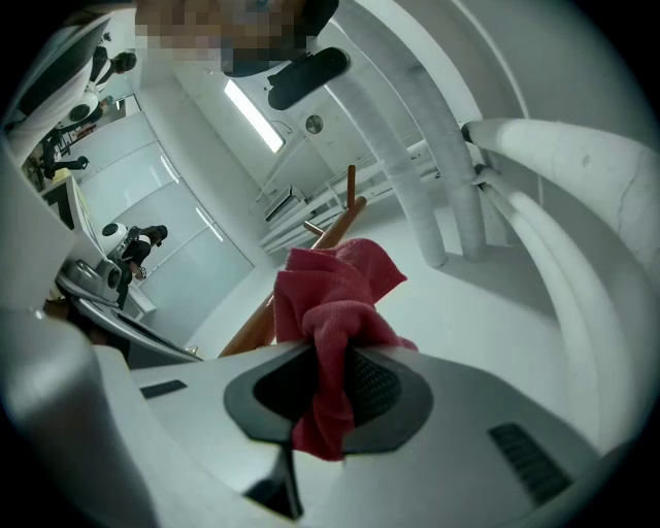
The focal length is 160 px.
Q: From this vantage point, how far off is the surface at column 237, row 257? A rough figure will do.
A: I'd estimate 2293 mm.
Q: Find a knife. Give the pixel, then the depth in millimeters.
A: This image doesn't seem to have a knife in it.
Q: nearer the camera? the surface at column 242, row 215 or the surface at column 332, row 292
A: That's the surface at column 332, row 292.
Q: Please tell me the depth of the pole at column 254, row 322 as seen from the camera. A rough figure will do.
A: Around 145 mm.
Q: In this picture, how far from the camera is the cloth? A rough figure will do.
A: Maybe 96 mm.
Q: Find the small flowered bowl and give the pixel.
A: This image doesn't seem to have a small flowered bowl in it.
